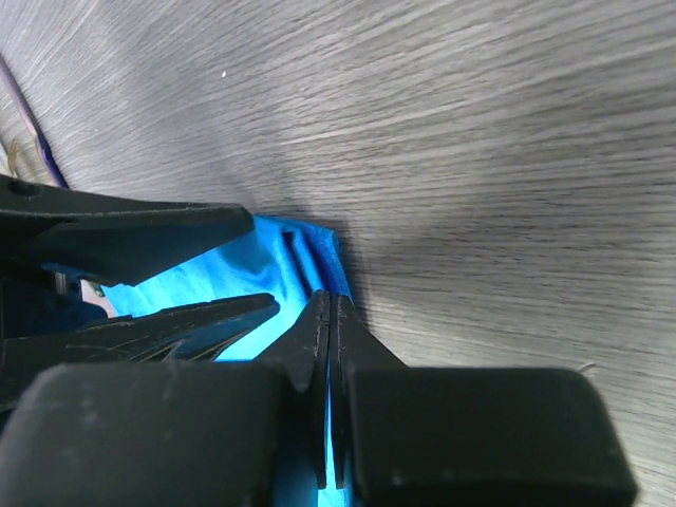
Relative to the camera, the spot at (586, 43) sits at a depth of 8.7 cm.
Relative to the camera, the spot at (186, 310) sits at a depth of 14.2 cm.
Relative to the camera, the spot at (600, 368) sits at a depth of 10.9 cm.
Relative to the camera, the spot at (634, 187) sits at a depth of 9.0 cm.
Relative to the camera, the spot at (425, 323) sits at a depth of 14.4 cm.
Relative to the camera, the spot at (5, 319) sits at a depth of 14.0 cm.
